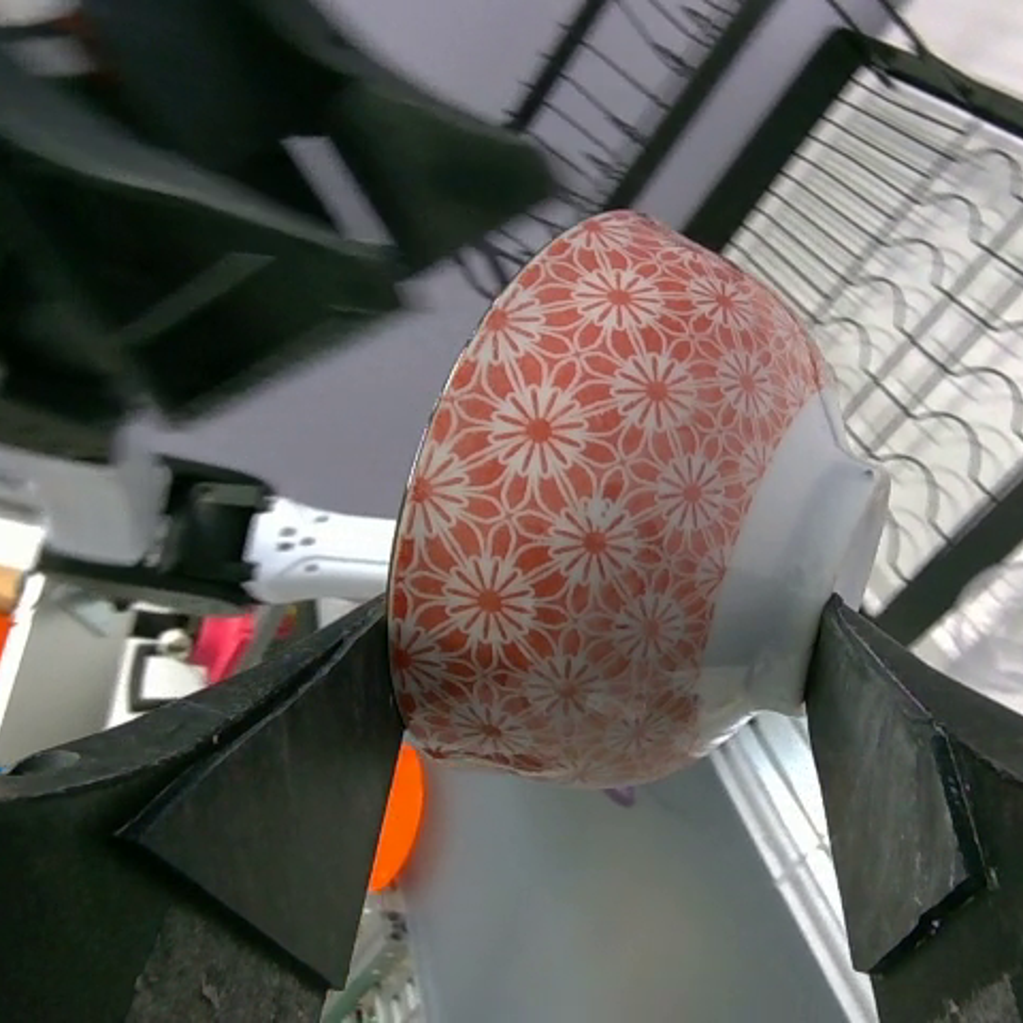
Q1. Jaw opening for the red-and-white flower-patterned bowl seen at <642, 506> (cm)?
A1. 6.9 cm.

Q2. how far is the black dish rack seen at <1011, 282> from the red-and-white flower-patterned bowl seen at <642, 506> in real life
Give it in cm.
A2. 48.2 cm.

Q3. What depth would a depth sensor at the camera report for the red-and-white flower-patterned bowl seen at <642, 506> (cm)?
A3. 12.1 cm.

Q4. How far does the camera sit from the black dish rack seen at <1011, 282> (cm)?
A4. 51.9 cm.

